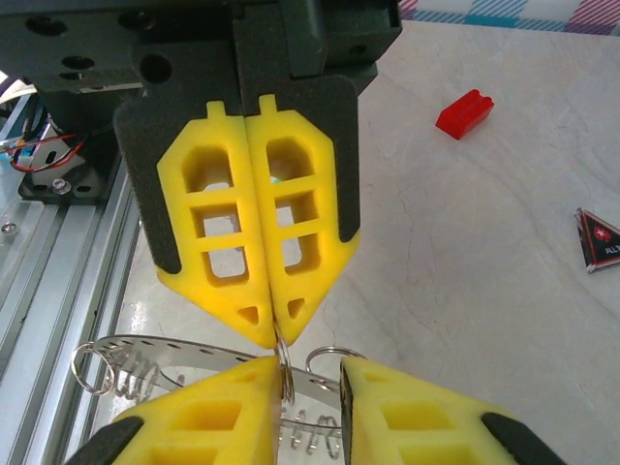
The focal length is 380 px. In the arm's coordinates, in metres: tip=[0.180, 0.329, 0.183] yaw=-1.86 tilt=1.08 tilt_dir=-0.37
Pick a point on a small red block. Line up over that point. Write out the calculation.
Small red block: at (470, 110)
Spot straight below the gripper: (273, 452)
Offset right in the picture ≈ 0.197 m
Offset up in the picture ≈ 0.319 m
Picture right, in the arm's axes = (cos(yaw), sin(yaw)) = (cos(-1.86), sin(-1.86)) = (-0.285, -0.958)
Picture up, in the arm's axes = (-sin(yaw), cos(yaw)) = (0.958, -0.285)
Move = offset right × picture right + offset up × picture up = 0.197 × (-0.285, -0.958) + 0.319 × (0.958, -0.285) = (0.249, -0.280) m
Target = tip + move = (0.180, 0.329) + (0.249, -0.280) = (0.429, 0.049) m
Length of the move = √(0.249² + (-0.280)²) = 0.375 m
Lined up to begin with (within 0.02 m)? 0.375 ≥ 0.02, so no
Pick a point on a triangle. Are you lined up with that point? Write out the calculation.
Triangle: at (599, 237)
Spot straight below the gripper: (273, 452)
Offset right in the picture ≈ 0.286 m
Offset up in the picture ≈ 0.168 m
Picture right, in the arm's axes = (cos(yaw), sin(yaw)) = (cos(-1.86), sin(-1.86)) = (-0.285, -0.958)
Picture up, in the arm's axes = (-sin(yaw), cos(yaw)) = (0.958, -0.285)
Move = offset right × picture right + offset up × picture up = 0.286 × (-0.285, -0.958) + 0.168 × (0.958, -0.285) = (0.079, -0.322) m
Target = tip + move = (0.180, 0.329) + (0.079, -0.322) = (0.259, 0.007) m
Length of the move = √(0.079² + (-0.322)²) = 0.332 m
Lined up (within 0.02 m)? 0.332 ≥ 0.02, so no
